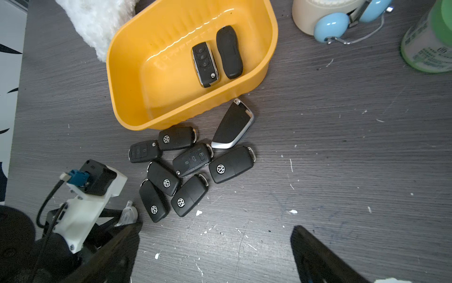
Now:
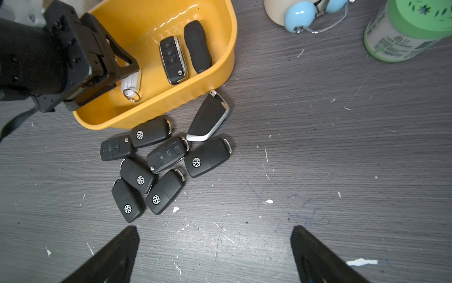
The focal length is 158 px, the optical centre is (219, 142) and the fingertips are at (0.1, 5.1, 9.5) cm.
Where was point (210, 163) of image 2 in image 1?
[234, 170]
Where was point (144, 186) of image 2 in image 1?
[170, 189]
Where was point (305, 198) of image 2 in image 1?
[331, 210]
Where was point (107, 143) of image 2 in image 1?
[136, 146]
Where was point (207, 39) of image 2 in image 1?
[239, 44]
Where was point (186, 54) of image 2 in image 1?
[217, 58]
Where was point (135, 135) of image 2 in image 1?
[161, 140]
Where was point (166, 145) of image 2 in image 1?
[191, 151]
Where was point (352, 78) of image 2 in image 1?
[386, 89]
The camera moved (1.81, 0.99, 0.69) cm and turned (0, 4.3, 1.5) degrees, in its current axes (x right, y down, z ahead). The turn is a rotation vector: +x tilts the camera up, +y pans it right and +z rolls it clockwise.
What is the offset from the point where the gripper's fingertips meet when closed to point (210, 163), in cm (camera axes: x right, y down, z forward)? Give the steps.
In image 1: (234, 170)
Lens distortion: small
Corrected for the turn = (234, 170) rotated by (0, -4.3, -1.5) degrees = (223, 170)
Disparity in x = 223 - 210 = 13 px
Pixels from centre = 223 - 219 = 4 px
Depth = (focal length * move right - pixels from centre * move ahead) / disparity = (158 * 1.81 - 4 * 0.69) / 13 = (285.98 - 2.76) / 13 = 283.22 / 13 = 21.8 cm
Right of the camera ≈ -1.3 cm
Down from the camera ≈ 2.7 cm
From the fingertips = (right, down, depth) - fingertips = (-1.3, 2.7, 21.8) - (0.1, 5.1, 9.5) = (-1.4, -2.4, 12.3) cm
Would the fingertips close on that exact spot? no
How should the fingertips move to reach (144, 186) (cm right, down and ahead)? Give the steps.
In image 1: (170, 189)
Lens distortion: small
Corrected for the turn = (170, 189) rotated by (0, -4.3, -1.5) degrees = (158, 192)
Disparity in x = 158 - 144 = 14 px
Pixels from centre = 158 - 219 = -61 px
Depth = (focal length * move right - pixels from centre * move ahead) / disparity = (158 * 1.81 - (-61) * 0.69) / 14 = (285.98 - (-42.09)) / 14 = 328.07 / 14 = 23.4 cm
Right of the camera ≈ -11.0 cm
Down from the camera ≈ 6.1 cm
From the fingertips = (right, down, depth) - fingertips = (-11.0, 6.1, 23.4) - (0.1, 5.1, 9.5) = (-11.1, 1.0, 13.9) cm
Would the fingertips close on that exact spot? no
